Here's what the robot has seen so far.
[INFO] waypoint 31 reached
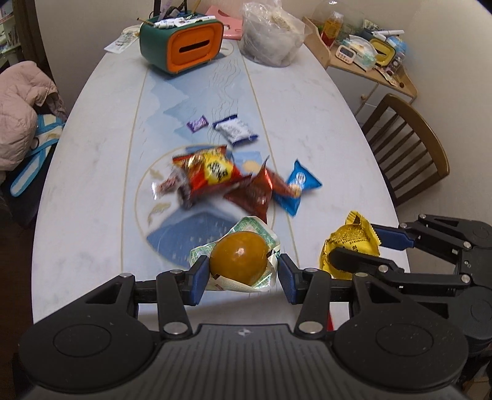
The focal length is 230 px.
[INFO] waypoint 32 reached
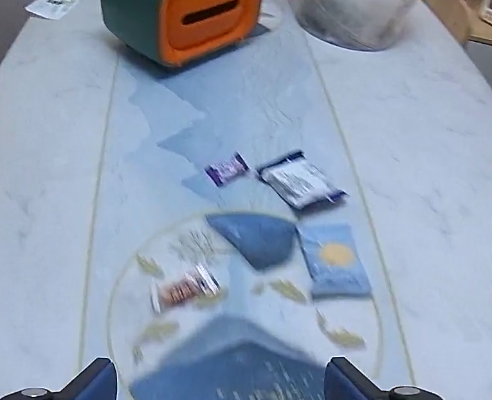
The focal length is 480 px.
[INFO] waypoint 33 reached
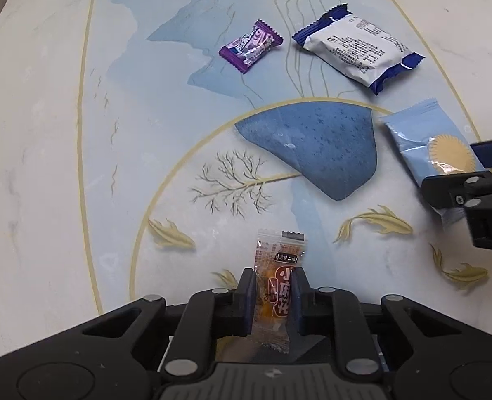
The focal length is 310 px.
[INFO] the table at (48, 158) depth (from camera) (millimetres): 204
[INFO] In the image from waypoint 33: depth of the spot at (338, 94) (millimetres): 200
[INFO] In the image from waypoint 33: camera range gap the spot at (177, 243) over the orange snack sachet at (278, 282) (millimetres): 34
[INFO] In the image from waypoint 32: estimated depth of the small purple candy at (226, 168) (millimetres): 534
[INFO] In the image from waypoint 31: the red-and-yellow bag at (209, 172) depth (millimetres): 353
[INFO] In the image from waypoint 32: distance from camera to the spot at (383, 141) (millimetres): 607
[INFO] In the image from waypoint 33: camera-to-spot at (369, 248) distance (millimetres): 172
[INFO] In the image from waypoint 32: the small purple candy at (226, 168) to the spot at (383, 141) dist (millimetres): 217
